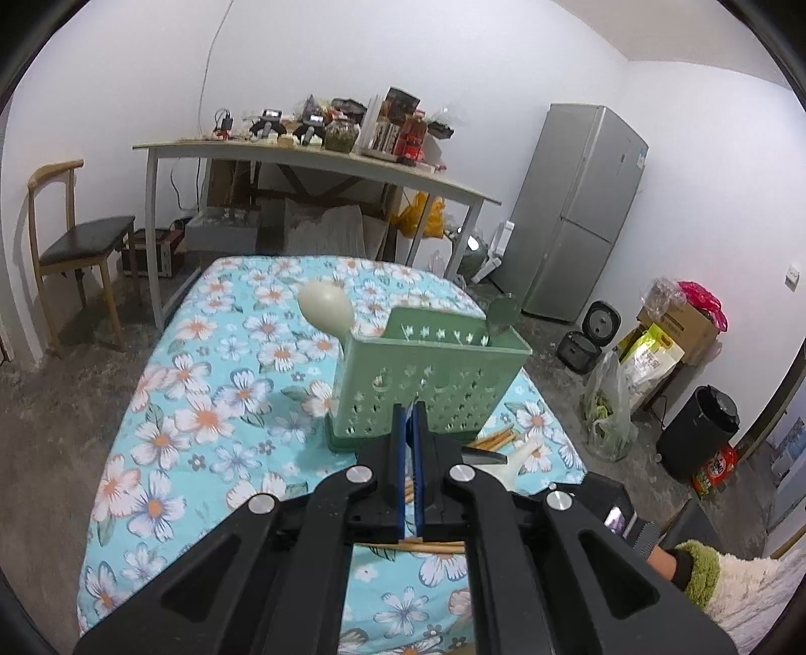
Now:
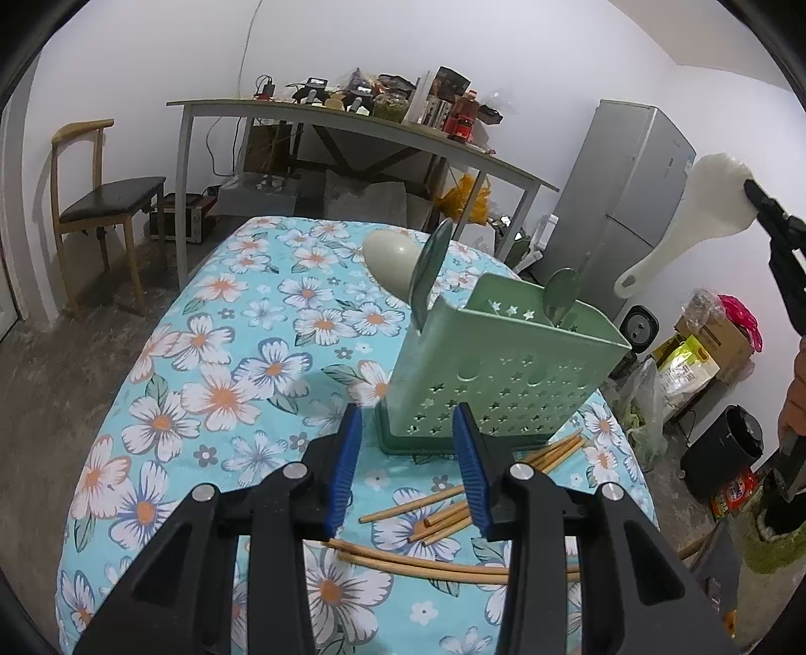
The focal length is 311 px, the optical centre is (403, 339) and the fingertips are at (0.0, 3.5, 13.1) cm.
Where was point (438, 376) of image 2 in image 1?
[358, 390]
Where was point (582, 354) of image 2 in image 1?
[479, 362]
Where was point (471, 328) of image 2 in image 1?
[376, 353]
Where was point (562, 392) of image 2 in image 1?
[473, 394]
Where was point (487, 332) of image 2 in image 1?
[391, 354]
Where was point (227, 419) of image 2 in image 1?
[211, 434]
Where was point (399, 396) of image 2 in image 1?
[336, 407]
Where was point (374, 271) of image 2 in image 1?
[306, 315]
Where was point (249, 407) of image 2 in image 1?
[226, 424]
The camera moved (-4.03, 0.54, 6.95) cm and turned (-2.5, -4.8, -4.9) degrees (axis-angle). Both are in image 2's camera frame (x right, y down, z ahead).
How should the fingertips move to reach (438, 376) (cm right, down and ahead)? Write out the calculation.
Same point in image 1: (358, 390)
Lens distortion: small
With the camera's turn undone = (358, 390) rotated by (2.5, 4.8, 4.9) degrees = (381, 373)
Disparity in x = 381 − 438 = -57 px
Pixels from centre = 381 − 403 = -22 px
Depth = (focal length × move right − pixels from centre × move ahead) / disparity = (311 × (-4.03) − (-22) × 6.95) / (-57) = (-1253.33 − (-152.9)) / (-57) = -1100.43 / (-57) = 19.3 cm
Right of the camera = (x − centre x) × depth / focal length = (438 − 403) × 19.3 / 311 = 2.2 cm
Down from the camera = (y − centre y) × depth / focal length = (376 − 339) × 19.3 / 311 = 2.3 cm
Offset = (right, down, depth) − fingertips = (2.2, 2.3, 19.3) − (0.0, 3.5, 13.1) = (2.2, -1.2, 6.2) cm
Between the fingers? no
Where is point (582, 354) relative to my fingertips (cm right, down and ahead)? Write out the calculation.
Same point in image 1: (479, 362)
Lens distortion: too large to triangulate
Depth ≈ 19.9 cm
Right of the camera ≈ 13.1 cm
Down from the camera ≈ 1.1 cm
Offset = (right, down, depth) − fingertips = (13.1, 1.1, 19.9) − (0.0, 3.5, 13.1) = (13.1, -2.4, 6.8) cm
Between the fingers? no
